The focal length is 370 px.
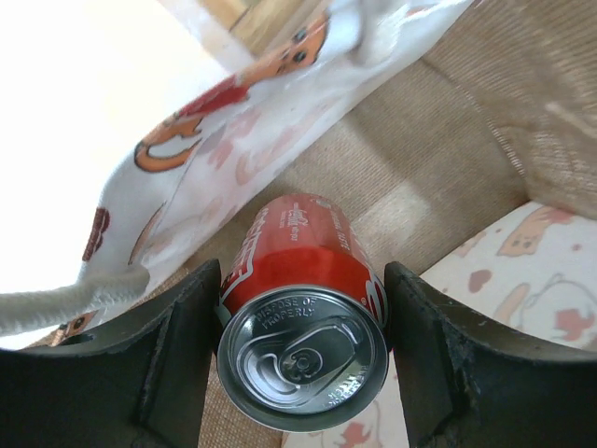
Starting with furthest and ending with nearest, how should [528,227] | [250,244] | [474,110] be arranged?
[474,110], [528,227], [250,244]

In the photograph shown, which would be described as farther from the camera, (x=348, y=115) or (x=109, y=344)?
(x=348, y=115)

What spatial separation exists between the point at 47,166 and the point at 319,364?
0.251 m

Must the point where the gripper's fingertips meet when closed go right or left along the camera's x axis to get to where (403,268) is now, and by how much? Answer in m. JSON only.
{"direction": "right", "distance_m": 0.036}

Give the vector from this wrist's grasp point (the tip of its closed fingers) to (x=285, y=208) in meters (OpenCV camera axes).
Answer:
(-0.009, -0.026, 0.011)

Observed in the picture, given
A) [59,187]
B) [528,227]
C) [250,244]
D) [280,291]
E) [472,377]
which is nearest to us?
[472,377]

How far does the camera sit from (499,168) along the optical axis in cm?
22.9

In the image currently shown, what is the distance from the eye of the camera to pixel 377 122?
9.01 inches

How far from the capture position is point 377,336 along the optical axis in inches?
4.17

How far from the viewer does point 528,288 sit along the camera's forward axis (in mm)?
174

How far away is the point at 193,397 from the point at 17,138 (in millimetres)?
248

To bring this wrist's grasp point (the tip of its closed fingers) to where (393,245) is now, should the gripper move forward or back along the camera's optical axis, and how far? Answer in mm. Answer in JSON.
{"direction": "forward", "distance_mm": 98}

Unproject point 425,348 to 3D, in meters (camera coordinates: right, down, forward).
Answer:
(0.032, 0.033, 0.096)

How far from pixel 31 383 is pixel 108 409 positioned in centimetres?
1.9

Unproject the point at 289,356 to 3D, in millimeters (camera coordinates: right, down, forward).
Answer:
(-4, 39, 107)

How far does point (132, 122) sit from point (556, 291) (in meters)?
0.262

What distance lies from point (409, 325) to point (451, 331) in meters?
0.031

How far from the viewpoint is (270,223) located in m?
0.147

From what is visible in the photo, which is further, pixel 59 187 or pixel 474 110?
pixel 59 187

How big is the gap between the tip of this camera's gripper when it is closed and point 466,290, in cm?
11.1

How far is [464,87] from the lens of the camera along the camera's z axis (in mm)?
220

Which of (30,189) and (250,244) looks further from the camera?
(30,189)

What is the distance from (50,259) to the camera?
10.61 inches

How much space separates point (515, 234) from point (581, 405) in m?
0.180

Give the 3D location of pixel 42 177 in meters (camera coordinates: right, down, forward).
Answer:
(-0.185, -0.033, 0.256)

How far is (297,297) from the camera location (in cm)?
10.3

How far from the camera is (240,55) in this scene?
0.230 meters
